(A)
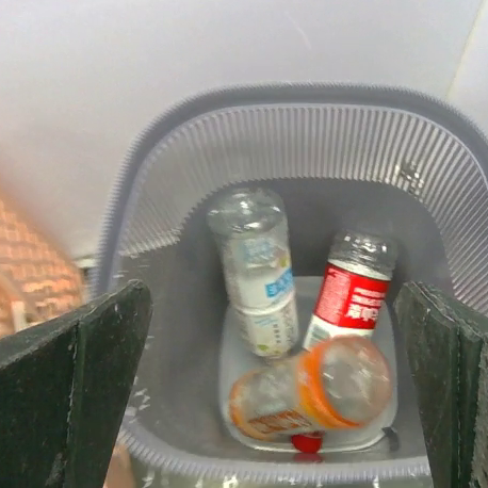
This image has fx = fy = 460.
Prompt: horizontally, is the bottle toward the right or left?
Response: right

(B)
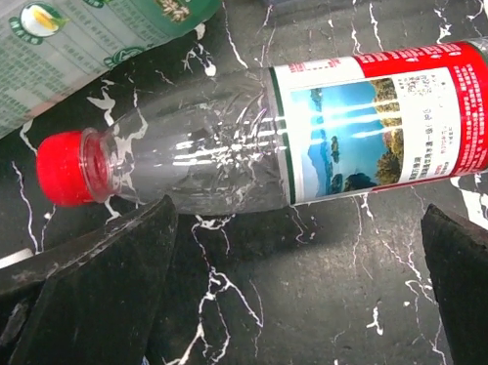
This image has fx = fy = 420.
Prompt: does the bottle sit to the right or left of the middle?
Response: right

